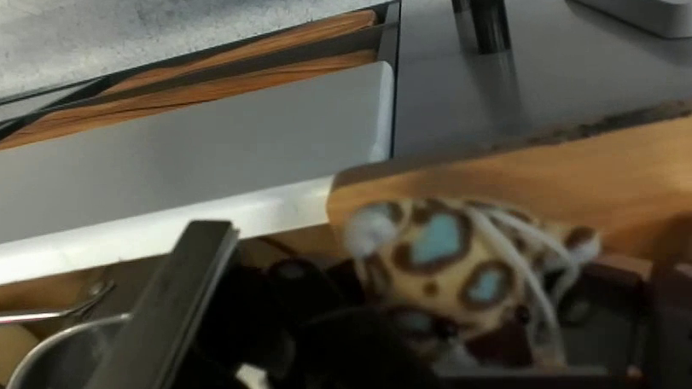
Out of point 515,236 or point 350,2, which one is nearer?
point 515,236

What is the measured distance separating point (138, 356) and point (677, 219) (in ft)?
0.39

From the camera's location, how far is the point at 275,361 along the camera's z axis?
0.12m

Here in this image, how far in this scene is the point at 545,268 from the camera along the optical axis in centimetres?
14.4

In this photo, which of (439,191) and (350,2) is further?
(350,2)

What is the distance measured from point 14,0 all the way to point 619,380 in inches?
32.83

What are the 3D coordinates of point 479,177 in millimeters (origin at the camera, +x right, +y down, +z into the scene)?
(31, -4, 146)

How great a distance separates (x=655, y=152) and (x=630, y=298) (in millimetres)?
45

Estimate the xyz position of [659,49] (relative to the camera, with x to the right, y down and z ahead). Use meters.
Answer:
(0.118, -0.055, 0.235)

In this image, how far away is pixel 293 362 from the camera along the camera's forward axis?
12.0 centimetres

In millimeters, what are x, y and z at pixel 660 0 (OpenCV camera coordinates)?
(122, -76, 242)

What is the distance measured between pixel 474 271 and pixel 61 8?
2.454 ft

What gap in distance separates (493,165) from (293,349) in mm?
61

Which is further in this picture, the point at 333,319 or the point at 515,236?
the point at 515,236

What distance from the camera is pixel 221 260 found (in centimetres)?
12.9

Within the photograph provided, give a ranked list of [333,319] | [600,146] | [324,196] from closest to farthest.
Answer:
[333,319]
[600,146]
[324,196]

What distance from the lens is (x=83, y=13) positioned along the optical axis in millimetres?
743

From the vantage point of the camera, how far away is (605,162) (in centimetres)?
13.9

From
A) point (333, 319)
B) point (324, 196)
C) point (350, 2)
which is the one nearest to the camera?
point (333, 319)

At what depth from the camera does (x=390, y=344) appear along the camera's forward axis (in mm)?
94

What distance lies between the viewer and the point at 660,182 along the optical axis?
0.14m

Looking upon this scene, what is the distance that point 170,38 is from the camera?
743 mm
